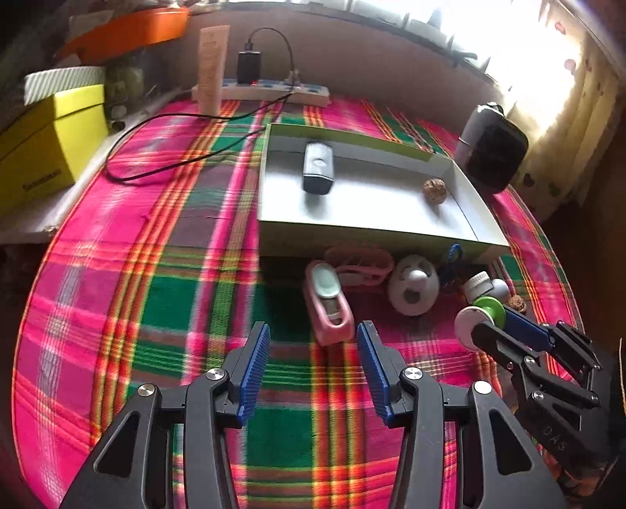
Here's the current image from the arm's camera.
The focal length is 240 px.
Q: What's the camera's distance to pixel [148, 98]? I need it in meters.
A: 0.307 meters
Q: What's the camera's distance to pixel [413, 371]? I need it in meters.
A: 0.076 meters
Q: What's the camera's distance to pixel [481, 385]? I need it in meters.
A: 0.062 meters
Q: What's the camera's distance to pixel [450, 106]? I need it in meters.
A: 0.479 meters
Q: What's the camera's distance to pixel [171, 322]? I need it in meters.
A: 0.129 meters
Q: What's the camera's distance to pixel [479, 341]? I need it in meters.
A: 0.126 meters
